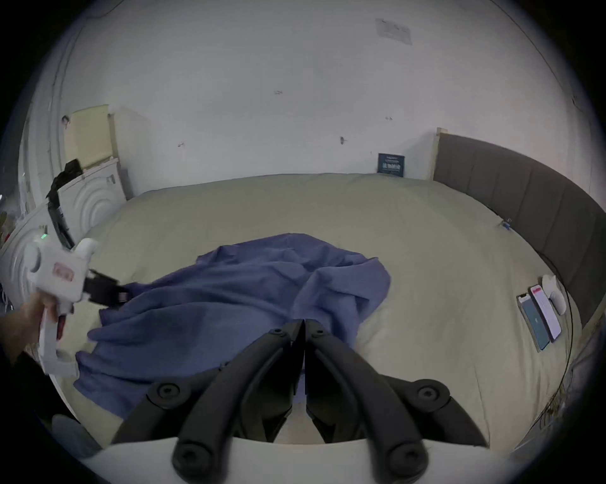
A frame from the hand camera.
Operator: Which of the spot at pixel (169, 243) and the spot at pixel (410, 168) is at the greater distance from the camera?
Robot: the spot at pixel (410, 168)
Operator: The spot at pixel (365, 160) is how far from the camera?
Robot: 92.0 cm
Operator: From this vantage point, how far off is the spot at pixel (222, 185)?
Robot: 84.8 cm
